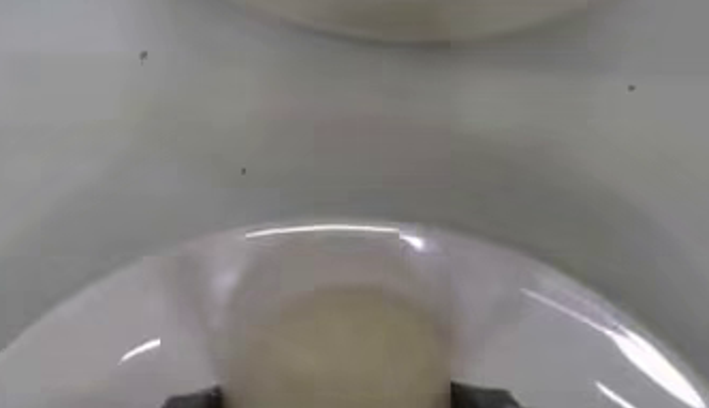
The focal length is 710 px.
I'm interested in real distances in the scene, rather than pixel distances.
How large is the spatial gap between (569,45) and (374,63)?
7.8cm

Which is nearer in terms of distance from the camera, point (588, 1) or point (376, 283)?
point (376, 283)

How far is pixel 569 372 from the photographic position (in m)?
0.243

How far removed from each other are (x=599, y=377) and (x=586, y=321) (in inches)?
0.79

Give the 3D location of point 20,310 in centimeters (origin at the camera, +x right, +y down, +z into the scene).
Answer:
(-12.1, 3.9, 24.7)

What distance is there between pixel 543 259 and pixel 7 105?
211 mm

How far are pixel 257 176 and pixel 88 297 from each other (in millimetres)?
77

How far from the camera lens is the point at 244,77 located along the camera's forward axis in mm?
274

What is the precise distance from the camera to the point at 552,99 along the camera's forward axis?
28.1 centimetres

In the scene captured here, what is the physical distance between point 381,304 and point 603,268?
0.088 metres

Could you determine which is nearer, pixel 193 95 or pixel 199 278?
pixel 199 278

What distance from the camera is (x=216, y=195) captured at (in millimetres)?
262

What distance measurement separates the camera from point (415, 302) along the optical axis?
0.233 meters

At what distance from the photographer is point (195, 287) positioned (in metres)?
0.231

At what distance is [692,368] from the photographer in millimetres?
260

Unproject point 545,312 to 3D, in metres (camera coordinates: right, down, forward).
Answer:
(0.065, 0.037, 0.242)

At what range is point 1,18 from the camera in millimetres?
272

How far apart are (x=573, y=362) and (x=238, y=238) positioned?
0.122 meters

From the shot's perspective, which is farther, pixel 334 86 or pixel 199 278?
pixel 334 86

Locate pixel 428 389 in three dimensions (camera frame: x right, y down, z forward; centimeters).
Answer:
(2.4, 6.1, 23.0)

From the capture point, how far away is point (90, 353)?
0.738 ft
